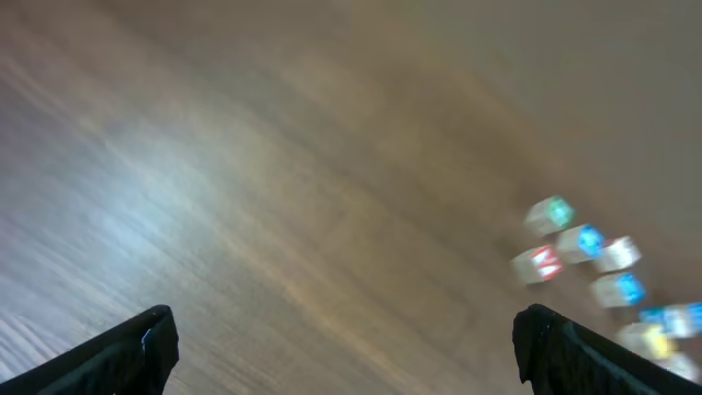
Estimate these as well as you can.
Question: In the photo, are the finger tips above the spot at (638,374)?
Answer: Yes.

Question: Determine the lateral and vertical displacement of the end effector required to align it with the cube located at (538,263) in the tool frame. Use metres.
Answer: The gripper should go 0.195 metres to the right and 0.155 metres down.

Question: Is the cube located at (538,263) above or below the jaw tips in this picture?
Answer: In the picture, the cube located at (538,263) is above the jaw tips.

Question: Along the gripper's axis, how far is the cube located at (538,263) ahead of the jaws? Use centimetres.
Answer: Around 23.5 centimetres forward.

